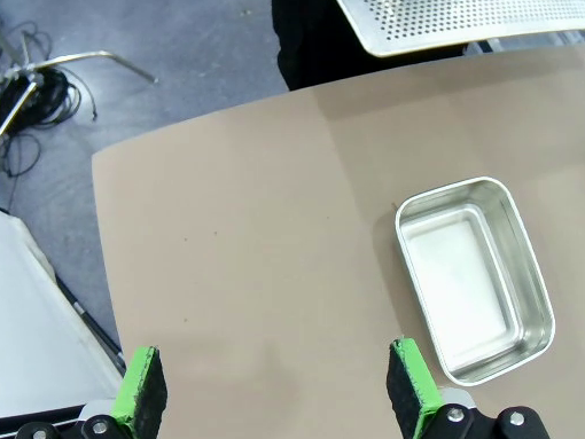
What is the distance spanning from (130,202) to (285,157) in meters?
0.18

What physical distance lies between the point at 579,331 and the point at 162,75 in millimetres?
1597

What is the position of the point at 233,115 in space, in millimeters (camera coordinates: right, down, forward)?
(-70, -123, 477)

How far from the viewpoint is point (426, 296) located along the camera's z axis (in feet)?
1.34

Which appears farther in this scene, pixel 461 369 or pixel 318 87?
pixel 318 87

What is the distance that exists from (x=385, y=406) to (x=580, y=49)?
585mm

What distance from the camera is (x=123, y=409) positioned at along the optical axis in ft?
0.32

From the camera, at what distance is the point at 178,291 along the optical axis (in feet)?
1.38

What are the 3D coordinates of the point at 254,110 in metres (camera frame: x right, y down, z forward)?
(-0.045, -0.128, 0.478)

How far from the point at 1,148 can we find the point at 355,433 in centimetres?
180.0

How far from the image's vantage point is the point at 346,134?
463 mm

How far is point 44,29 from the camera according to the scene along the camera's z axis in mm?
1666

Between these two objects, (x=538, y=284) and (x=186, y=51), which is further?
(x=186, y=51)

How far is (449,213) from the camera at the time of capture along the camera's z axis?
0.43 m

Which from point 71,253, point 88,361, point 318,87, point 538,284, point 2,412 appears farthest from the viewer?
point 71,253

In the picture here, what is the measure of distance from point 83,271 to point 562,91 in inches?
58.21

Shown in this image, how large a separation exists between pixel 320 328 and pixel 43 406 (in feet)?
2.73

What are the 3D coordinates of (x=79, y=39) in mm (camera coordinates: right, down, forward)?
(-979, -841, 1625)

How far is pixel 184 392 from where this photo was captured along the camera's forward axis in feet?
1.28

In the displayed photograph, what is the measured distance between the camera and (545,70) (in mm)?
483

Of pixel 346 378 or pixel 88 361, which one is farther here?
pixel 88 361

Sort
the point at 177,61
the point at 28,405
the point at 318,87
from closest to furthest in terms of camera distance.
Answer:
the point at 318,87 → the point at 28,405 → the point at 177,61

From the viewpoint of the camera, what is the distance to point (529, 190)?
435mm
